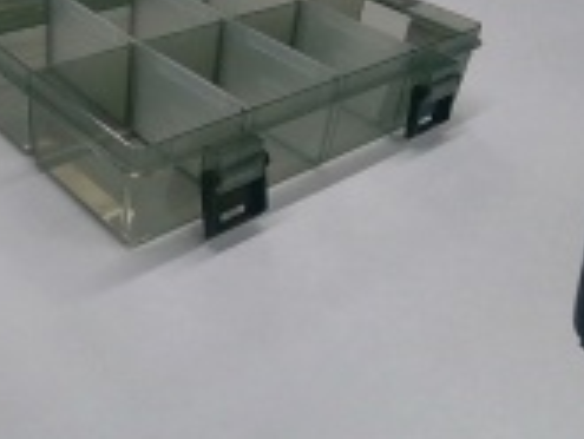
### What's the 3D distance pixel (x=500, y=334) to pixel (x=497, y=270)?
a: 16 mm
b: 4 mm
c: 8 mm
d: 32 mm
d: 32 mm

### What's the depth of pixel (x=139, y=327) in this frame?
a: 228 mm
b: 408 mm
c: 127 mm
d: 71 mm
a: 228 mm

### Along the viewing direction, how far away is pixel (x=486, y=207)?
a: 680 mm
b: 319 mm
c: 150 mm
b: 319 mm

